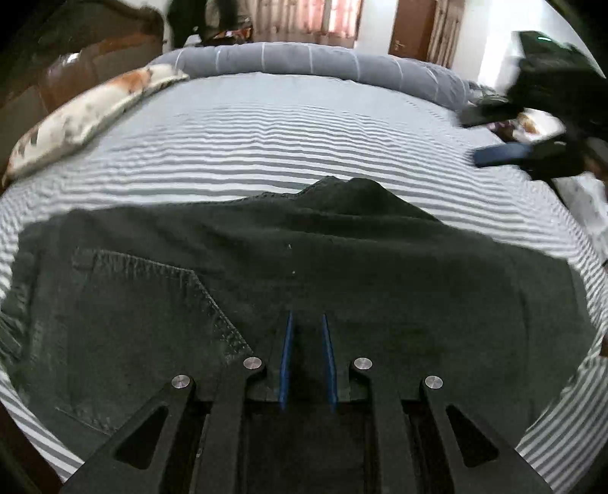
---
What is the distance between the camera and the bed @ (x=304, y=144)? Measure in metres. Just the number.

0.268

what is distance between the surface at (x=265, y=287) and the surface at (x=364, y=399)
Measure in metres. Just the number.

0.075

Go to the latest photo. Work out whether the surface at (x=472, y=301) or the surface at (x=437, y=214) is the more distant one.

surface at (x=437, y=214)

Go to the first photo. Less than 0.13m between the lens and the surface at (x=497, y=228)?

no

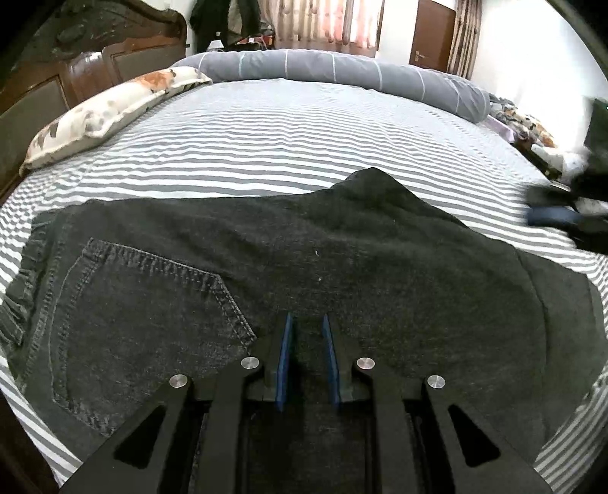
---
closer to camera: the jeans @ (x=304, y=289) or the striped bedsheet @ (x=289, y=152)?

jeans

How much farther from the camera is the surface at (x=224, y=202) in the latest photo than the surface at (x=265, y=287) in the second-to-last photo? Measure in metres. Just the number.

0.037

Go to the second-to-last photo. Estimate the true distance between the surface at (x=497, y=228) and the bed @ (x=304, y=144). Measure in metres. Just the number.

0.273

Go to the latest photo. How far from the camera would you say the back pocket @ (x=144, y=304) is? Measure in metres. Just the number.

0.102

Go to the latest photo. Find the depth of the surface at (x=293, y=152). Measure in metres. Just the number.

0.251

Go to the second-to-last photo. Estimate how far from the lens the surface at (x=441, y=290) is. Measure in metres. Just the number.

0.130

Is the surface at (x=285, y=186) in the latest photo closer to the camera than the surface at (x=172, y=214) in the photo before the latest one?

no

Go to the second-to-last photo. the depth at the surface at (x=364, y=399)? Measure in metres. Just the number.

0.059

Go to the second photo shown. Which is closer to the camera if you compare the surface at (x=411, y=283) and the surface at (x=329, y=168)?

surface at (x=411, y=283)

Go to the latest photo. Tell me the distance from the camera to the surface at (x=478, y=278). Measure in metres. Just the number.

0.150

